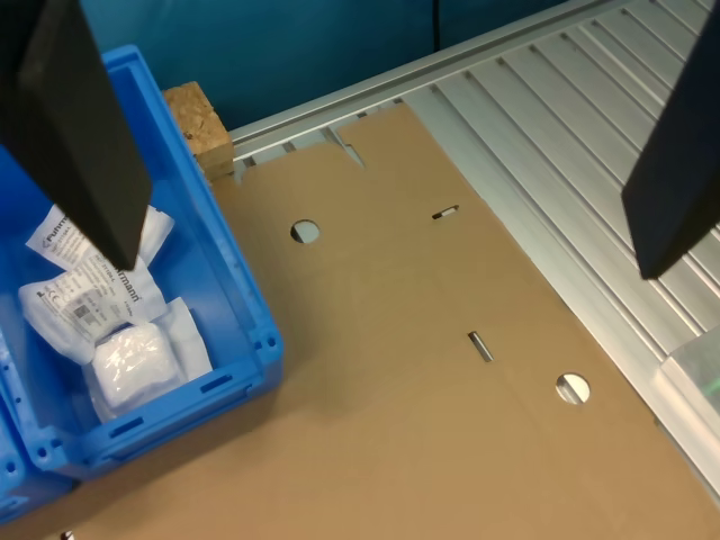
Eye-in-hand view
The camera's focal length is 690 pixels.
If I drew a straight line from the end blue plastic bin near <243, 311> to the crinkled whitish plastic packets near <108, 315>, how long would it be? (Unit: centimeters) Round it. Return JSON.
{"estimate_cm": 10}

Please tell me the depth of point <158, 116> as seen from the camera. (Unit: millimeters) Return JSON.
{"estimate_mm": 489}

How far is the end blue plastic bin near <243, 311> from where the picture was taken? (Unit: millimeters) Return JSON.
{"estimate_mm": 454}

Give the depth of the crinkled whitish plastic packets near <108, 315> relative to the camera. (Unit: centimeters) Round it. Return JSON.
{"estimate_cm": 48}

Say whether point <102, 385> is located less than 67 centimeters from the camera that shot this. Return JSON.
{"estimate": true}

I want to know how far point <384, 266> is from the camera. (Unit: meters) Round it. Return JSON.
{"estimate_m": 0.57}

